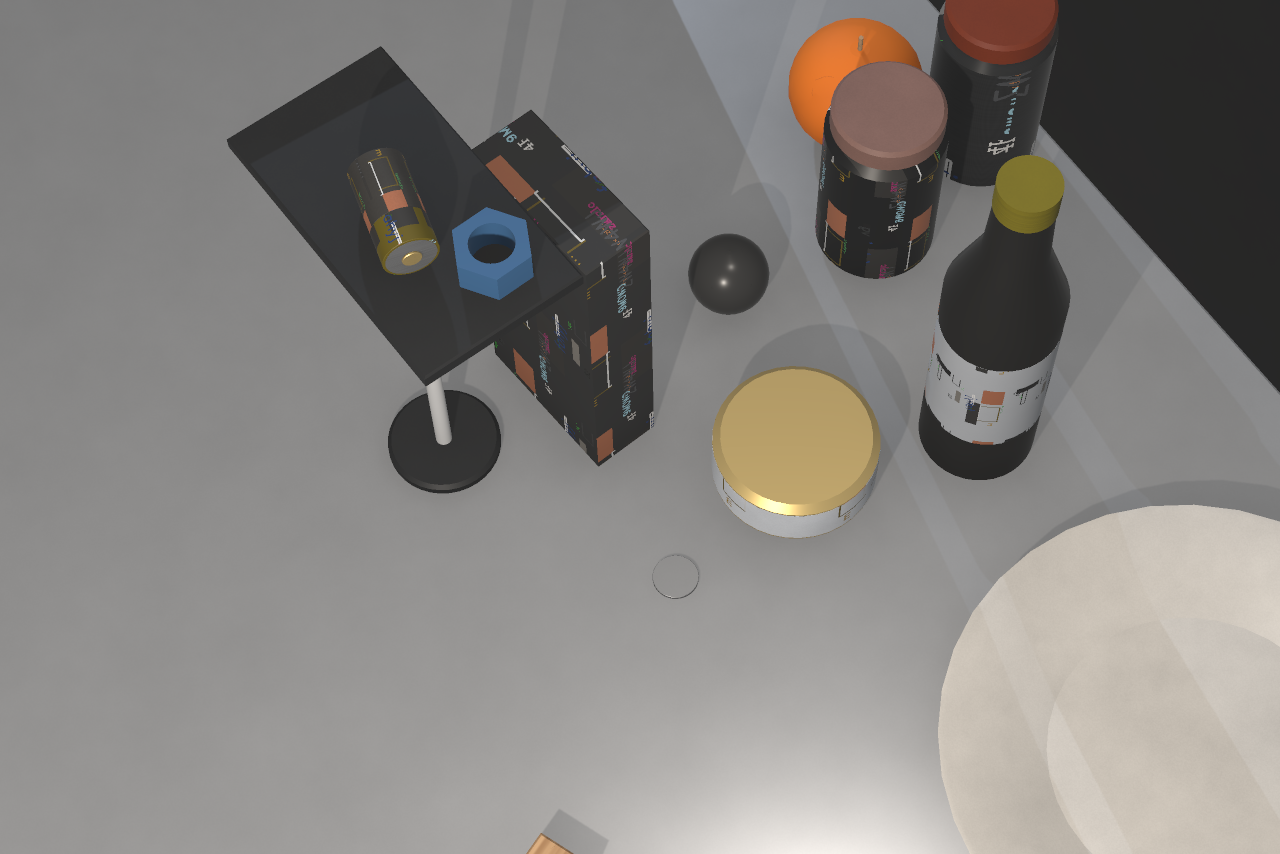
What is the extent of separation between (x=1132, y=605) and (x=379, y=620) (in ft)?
1.232

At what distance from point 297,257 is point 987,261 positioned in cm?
40.6

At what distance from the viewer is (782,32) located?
1.432m

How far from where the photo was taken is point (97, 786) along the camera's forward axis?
4.032 feet

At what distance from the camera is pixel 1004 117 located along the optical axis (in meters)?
1.318

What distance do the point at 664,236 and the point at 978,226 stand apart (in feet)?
0.558

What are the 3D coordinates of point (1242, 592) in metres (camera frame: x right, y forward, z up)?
(0.299, 1.258, -0.082)

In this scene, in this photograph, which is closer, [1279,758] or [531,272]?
[531,272]

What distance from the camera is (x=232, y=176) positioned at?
4.569 feet

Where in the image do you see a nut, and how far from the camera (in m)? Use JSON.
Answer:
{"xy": [489, 233], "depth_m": 1.093}

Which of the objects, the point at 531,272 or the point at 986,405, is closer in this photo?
the point at 531,272

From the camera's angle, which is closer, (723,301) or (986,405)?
(986,405)

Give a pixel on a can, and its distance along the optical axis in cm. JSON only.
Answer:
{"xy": [795, 452], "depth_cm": 126.9}

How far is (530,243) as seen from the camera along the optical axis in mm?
1100

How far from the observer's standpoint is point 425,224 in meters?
1.080

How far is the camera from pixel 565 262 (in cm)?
109.6

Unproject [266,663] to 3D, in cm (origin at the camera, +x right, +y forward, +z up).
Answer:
(-18.6, 125.8, -11.8)

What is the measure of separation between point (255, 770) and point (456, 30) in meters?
0.450

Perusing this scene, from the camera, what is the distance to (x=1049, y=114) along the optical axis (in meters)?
2.024
